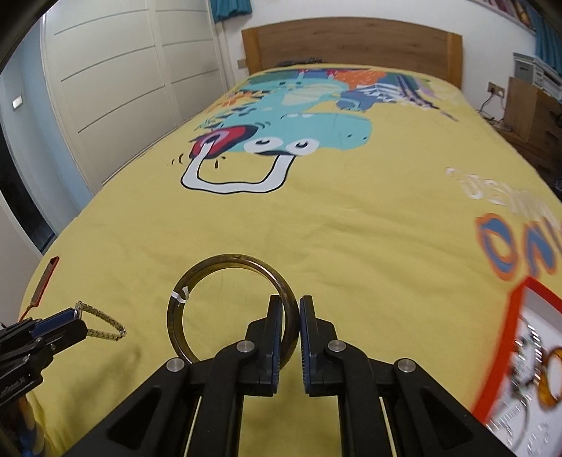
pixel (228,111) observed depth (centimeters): 79.7
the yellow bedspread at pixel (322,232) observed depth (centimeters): 25.6
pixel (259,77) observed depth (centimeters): 117.2
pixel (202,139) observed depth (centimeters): 58.8
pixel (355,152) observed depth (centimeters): 38.8
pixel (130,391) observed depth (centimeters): 15.3
